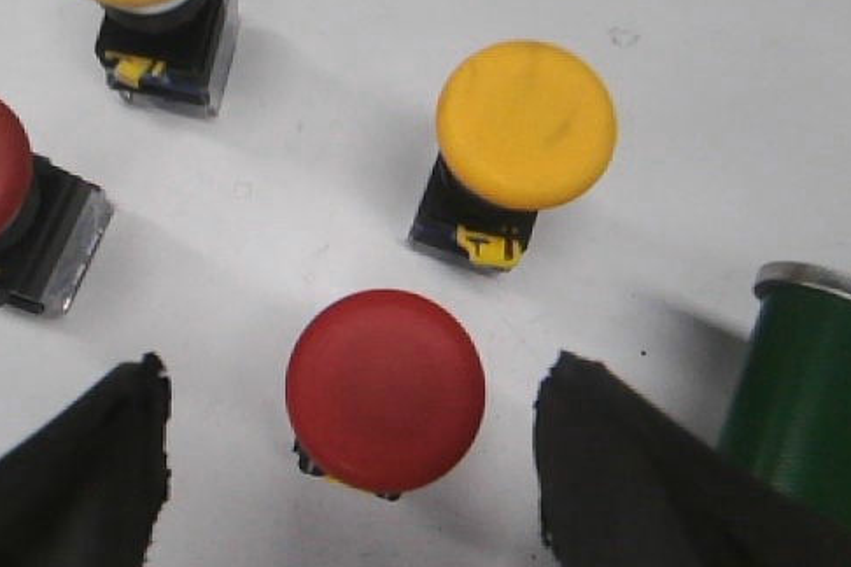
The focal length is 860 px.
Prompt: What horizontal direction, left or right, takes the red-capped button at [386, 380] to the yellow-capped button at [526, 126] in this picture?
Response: Right.

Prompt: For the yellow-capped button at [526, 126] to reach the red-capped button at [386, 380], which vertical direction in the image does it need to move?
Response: Down.

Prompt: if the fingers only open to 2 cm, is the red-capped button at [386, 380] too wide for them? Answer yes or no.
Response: Yes.

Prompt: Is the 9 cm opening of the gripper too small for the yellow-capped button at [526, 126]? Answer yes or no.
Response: No.

